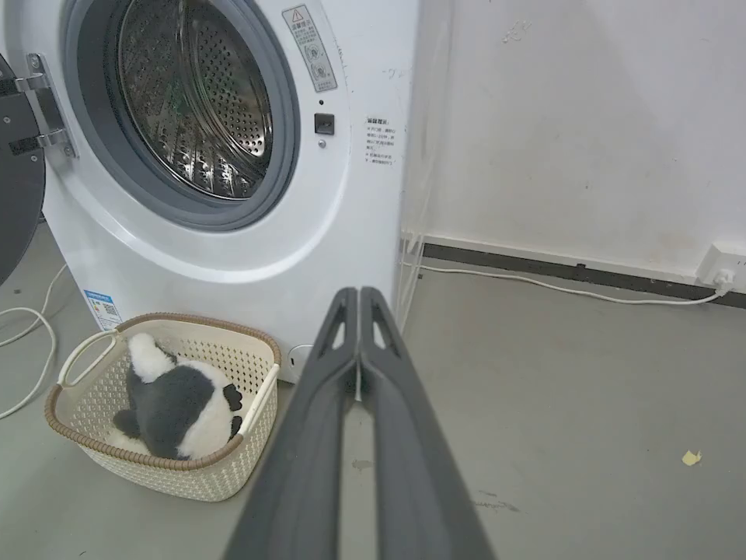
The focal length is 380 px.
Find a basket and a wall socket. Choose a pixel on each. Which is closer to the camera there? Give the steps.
Basket: at (228, 344), depth: about 64.6 cm
Wall socket: at (729, 257), depth: about 80.9 cm
Comparison: 64.6 < 80.9
Closer to the camera: basket
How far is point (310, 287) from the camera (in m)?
0.540
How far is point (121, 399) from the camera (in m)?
0.639
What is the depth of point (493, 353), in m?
0.793
